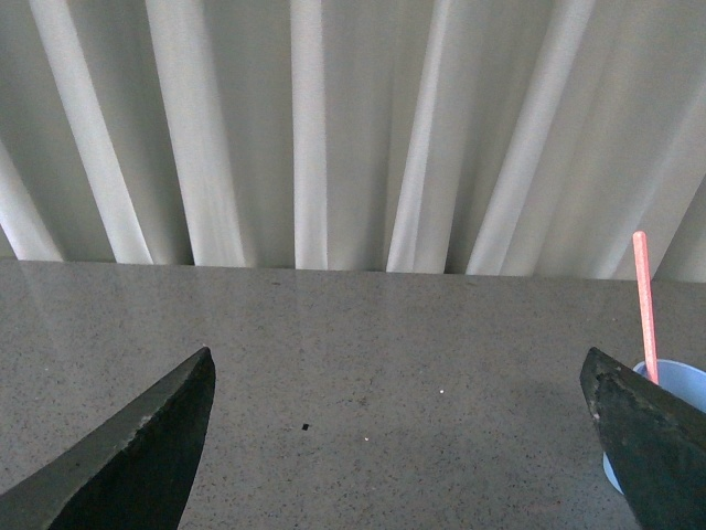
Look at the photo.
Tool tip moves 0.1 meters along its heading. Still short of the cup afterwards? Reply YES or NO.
YES.

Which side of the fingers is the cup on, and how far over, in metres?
Right 0.253 meters.

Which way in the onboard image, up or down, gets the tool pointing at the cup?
Down.

